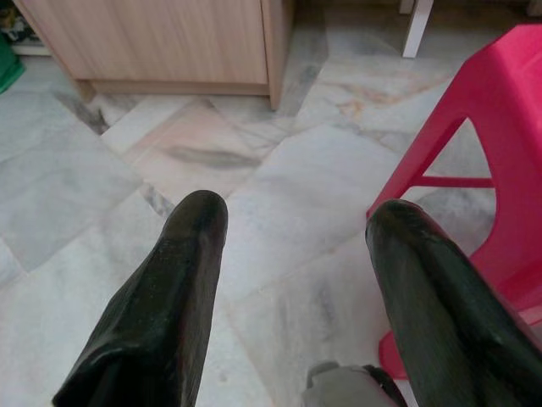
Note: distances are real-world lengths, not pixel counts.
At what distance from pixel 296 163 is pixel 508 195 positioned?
57.0 centimetres

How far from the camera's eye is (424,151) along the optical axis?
0.51 meters

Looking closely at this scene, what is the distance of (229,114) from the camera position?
0.95 meters

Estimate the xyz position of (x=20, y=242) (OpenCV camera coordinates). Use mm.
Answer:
(-570, 90, 782)

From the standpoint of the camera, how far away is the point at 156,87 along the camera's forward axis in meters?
0.95

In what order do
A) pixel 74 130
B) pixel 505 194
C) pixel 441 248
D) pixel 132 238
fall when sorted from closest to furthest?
1. pixel 441 248
2. pixel 505 194
3. pixel 132 238
4. pixel 74 130

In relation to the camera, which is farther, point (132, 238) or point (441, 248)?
point (132, 238)

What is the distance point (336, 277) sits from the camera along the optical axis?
68.3cm

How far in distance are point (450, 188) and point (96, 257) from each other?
2.630ft

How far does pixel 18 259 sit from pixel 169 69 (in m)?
0.57

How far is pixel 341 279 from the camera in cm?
68.0

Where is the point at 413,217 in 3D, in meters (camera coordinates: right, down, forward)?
(0.036, 0.004, 0.086)

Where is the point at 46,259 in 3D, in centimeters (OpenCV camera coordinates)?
(-49.4, 12.4, 75.4)

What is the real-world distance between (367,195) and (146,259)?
75.6cm

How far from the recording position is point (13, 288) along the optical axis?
0.72 meters

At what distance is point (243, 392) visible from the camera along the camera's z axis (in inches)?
23.04

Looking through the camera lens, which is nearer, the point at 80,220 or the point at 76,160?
the point at 80,220

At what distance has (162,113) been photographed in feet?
3.19

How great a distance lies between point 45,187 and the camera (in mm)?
859

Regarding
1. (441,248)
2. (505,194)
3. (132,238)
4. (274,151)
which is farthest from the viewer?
(274,151)

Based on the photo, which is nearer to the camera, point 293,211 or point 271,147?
point 293,211

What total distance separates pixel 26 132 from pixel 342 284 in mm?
953
